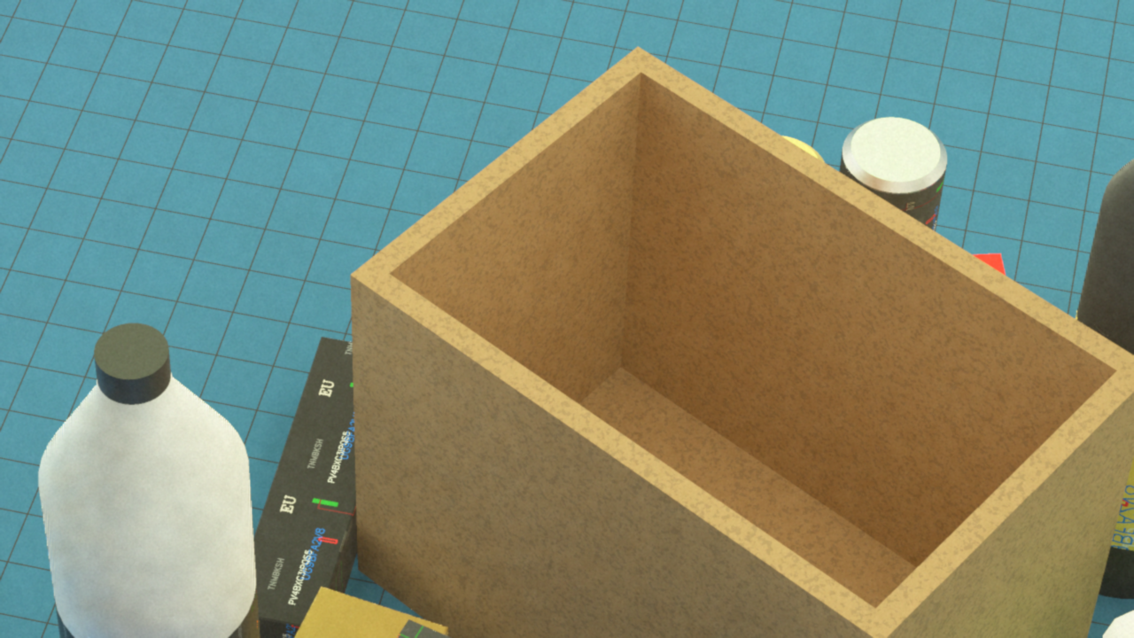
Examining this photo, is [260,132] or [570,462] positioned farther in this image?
[260,132]

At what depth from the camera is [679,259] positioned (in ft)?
5.391

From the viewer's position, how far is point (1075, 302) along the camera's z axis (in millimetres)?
1782

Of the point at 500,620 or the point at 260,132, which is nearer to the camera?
the point at 500,620

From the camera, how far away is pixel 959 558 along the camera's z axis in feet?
4.557

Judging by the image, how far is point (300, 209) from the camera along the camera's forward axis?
5.935 feet

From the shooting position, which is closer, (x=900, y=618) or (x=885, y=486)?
(x=900, y=618)

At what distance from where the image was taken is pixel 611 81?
156.9 cm

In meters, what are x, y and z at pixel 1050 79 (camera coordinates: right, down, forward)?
(0.277, -0.137, 1.895)

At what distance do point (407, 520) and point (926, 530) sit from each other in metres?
0.258

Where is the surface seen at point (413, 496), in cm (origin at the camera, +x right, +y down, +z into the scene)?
(-7.3, 8.4, 156.4)

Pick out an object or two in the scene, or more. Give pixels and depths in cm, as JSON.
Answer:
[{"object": "bottle", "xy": [148, 505], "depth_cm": 135.3}]

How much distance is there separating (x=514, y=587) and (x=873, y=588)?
204 millimetres

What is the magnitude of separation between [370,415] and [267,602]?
0.364 feet

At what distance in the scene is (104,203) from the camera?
5.929 feet

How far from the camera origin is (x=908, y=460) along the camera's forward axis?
1.608 metres

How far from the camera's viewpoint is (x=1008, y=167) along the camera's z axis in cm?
184.7

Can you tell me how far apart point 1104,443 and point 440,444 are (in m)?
0.300
